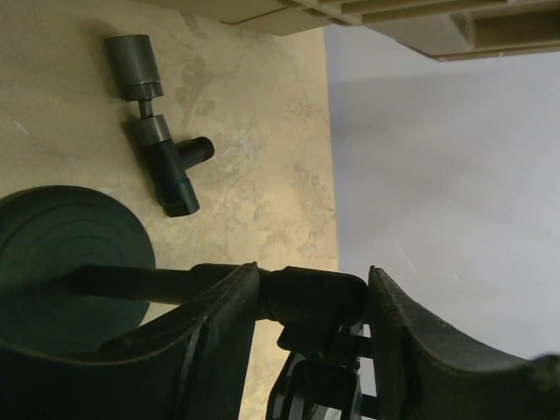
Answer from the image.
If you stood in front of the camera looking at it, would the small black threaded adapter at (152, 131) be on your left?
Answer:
no
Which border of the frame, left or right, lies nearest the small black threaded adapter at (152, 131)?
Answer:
left
